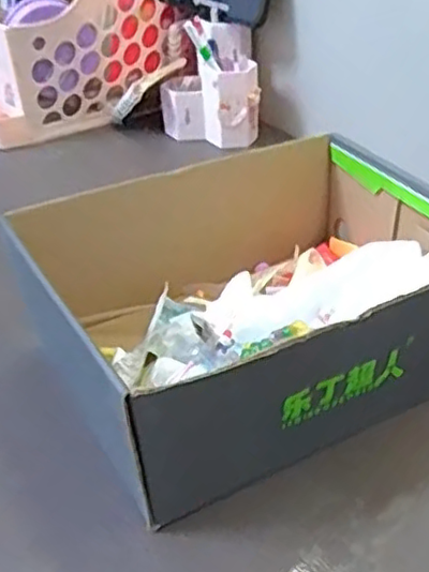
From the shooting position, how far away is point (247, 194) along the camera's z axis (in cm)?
58.6

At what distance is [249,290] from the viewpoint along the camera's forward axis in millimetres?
549

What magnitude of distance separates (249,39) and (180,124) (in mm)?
128

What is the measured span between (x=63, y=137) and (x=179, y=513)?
624 millimetres

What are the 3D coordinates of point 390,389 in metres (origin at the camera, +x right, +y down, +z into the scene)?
(0.118, 0.069, 0.438)

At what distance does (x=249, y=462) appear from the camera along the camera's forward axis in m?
0.42

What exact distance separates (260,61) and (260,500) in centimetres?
63.1

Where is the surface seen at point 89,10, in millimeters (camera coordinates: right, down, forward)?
(-137, -305, 873)

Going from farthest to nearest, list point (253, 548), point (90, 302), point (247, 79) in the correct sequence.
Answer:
1. point (247, 79)
2. point (90, 302)
3. point (253, 548)

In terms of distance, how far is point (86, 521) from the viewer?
41.3cm

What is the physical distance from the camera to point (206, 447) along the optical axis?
0.41m

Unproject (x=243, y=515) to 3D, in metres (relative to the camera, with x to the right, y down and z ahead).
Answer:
(0.017, 0.140, 0.393)

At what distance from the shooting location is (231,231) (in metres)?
0.60

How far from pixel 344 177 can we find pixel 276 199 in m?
0.07

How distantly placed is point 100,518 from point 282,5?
63.3 cm

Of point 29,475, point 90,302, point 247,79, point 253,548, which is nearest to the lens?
point 253,548

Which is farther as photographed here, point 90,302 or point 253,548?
point 90,302

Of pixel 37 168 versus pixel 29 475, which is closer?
pixel 29 475

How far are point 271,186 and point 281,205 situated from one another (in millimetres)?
20

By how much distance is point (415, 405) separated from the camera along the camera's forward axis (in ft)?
1.52

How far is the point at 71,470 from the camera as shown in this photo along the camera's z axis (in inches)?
17.87

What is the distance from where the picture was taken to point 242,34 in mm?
869
